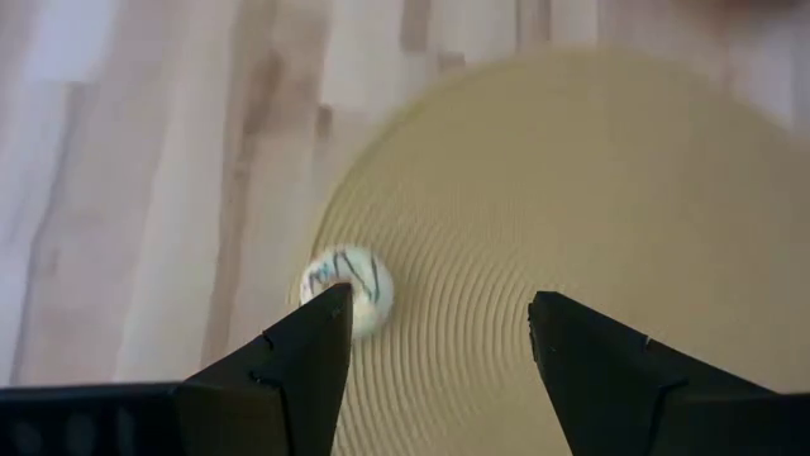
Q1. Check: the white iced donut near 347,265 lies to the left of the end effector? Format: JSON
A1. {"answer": true}

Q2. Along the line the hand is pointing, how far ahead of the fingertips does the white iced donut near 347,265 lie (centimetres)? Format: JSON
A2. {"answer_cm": 9.7}

